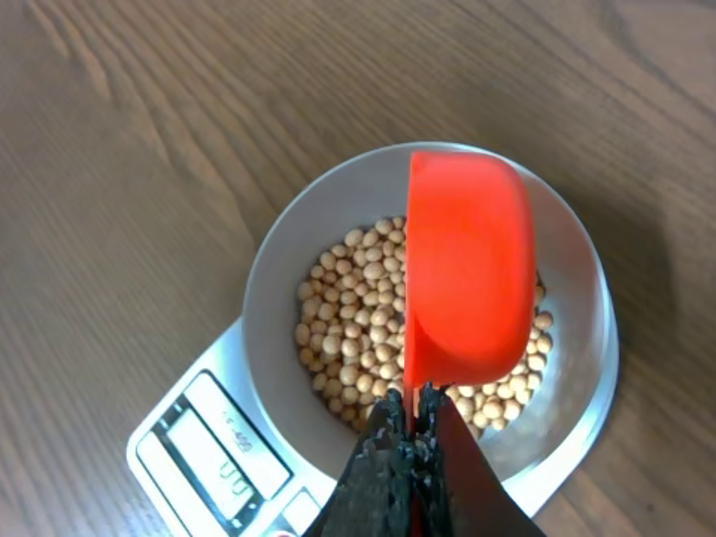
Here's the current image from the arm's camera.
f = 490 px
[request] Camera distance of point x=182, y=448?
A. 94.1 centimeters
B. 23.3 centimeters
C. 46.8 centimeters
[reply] B
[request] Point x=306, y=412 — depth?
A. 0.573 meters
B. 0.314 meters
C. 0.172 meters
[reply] C
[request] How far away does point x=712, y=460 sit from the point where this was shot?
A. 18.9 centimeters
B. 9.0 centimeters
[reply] A
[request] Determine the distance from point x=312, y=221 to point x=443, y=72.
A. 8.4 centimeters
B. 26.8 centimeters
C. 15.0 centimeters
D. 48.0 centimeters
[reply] C
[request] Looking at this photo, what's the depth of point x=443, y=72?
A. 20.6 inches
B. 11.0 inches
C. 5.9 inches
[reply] B
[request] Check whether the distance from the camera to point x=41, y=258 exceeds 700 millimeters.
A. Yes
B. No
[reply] B
